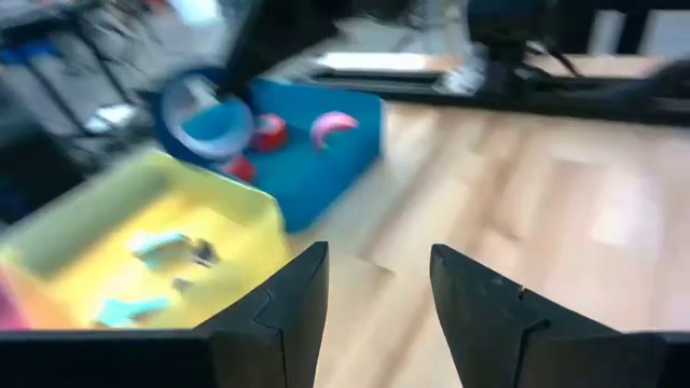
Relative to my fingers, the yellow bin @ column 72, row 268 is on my left.
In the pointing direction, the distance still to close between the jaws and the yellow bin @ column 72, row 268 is 24.8 cm.
